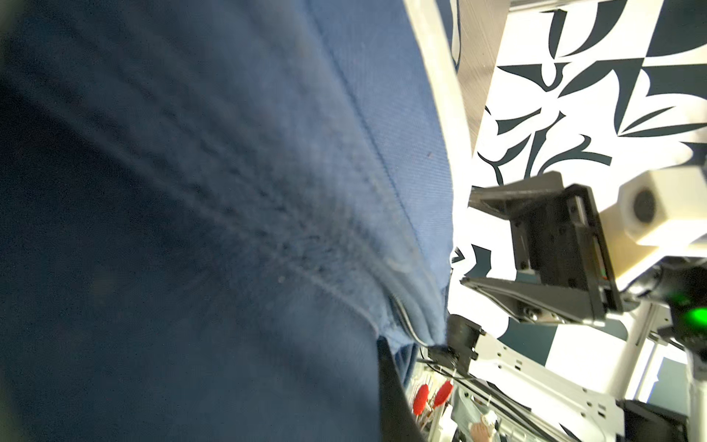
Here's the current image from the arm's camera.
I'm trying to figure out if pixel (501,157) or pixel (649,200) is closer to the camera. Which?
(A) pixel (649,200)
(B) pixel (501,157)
A

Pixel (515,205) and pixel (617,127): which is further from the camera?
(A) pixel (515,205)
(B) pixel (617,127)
B

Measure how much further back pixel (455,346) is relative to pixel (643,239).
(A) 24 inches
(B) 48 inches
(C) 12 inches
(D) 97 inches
C

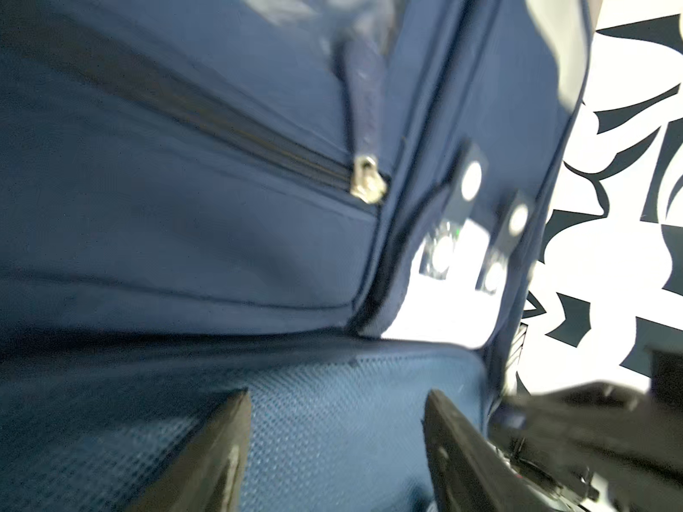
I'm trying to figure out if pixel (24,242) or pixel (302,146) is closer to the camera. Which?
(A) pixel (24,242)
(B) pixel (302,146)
A

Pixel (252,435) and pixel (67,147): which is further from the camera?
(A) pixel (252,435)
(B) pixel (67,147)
A

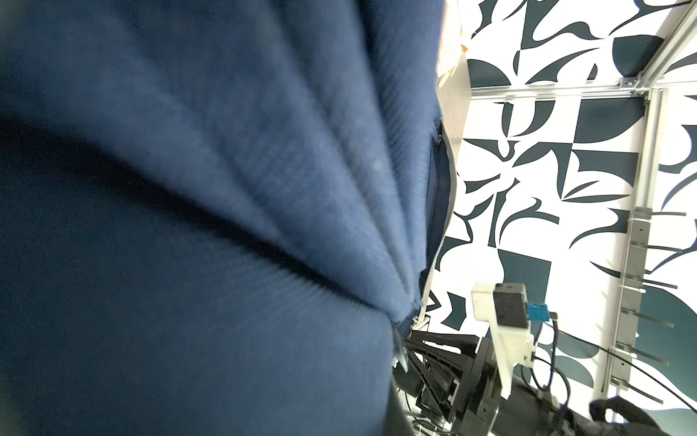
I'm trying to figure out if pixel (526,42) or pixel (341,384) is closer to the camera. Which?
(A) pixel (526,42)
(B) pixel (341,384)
B

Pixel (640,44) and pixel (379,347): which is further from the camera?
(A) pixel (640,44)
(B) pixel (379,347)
A

